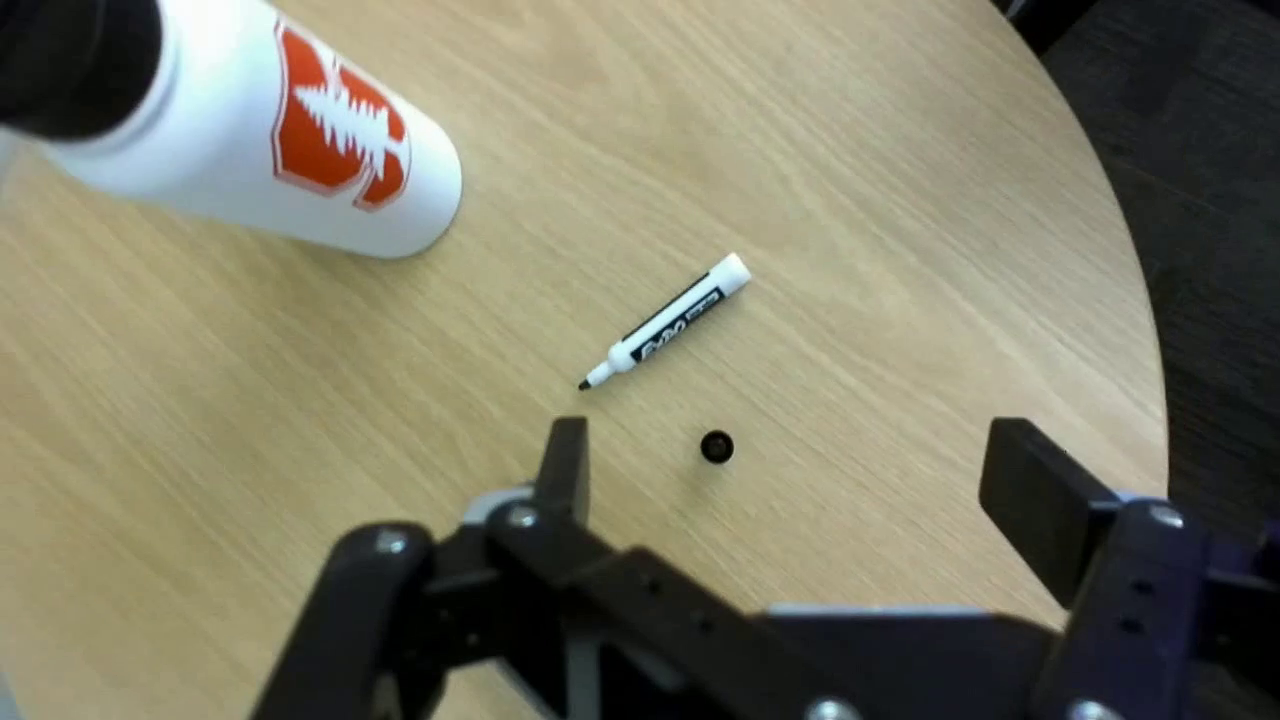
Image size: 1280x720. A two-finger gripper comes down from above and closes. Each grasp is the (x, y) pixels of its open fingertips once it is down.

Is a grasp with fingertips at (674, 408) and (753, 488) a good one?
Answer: Yes

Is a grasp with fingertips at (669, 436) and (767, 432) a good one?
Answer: Yes

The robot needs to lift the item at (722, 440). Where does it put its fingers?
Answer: [[687, 442], [749, 443]]

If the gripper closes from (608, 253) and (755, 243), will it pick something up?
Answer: No

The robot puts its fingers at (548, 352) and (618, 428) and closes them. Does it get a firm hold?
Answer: No

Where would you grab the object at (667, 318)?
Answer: [[640, 305], [680, 355]]

